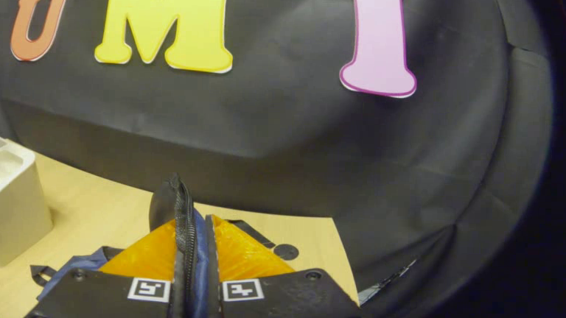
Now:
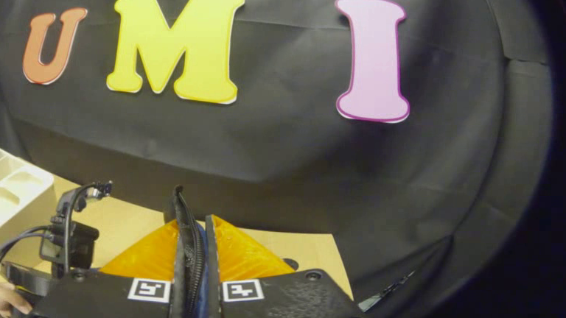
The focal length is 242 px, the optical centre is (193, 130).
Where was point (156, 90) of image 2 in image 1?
[146, 60]
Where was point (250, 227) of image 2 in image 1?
[245, 208]
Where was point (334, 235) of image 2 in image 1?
[335, 219]
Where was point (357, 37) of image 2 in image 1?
[360, 7]
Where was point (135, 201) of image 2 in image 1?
[123, 179]
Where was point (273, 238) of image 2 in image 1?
[271, 222]
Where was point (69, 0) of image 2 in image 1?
out of view
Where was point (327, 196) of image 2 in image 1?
[328, 175]
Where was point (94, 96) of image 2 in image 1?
[82, 70]
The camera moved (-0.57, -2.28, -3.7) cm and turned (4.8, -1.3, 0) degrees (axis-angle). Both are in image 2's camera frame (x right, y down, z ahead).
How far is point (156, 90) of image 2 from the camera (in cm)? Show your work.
In image 1: (146, 60)
Lens distortion: too large to triangulate
Depth: about 56.6 cm
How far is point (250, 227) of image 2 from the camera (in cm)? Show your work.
In image 1: (245, 208)
Lens distortion: too large to triangulate
Depth: about 57.2 cm
